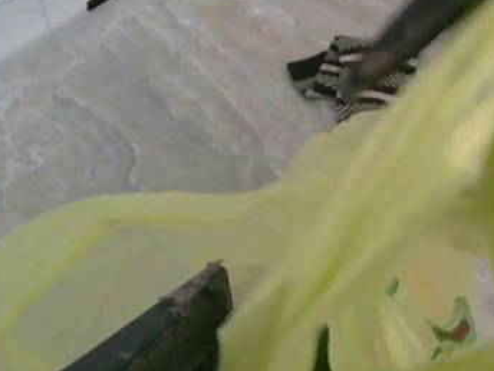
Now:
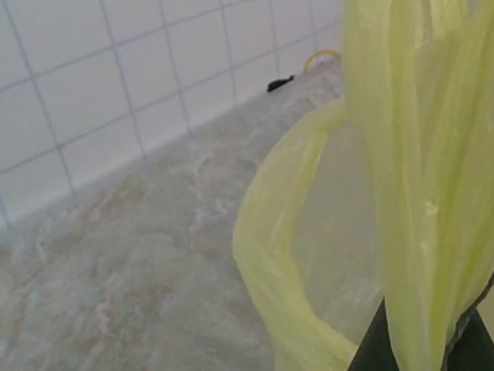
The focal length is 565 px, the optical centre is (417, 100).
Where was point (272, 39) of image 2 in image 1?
out of view
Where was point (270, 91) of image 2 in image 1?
[90, 9]
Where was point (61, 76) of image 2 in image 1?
out of view
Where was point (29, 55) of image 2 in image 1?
out of view
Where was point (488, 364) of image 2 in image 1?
on the gripper
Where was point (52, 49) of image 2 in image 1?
out of view
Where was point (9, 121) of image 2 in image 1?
out of view
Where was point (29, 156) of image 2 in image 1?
out of view
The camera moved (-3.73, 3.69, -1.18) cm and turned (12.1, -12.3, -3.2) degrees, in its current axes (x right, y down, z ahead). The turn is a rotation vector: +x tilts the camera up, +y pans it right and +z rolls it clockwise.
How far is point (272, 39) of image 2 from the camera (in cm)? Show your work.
Match in image 1: out of view, so can't triangulate
Estimated depth ≈ 74.1 cm
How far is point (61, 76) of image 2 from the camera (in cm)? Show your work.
Match in image 1: out of view, so can't triangulate
Estimated depth ≈ 53.3 cm
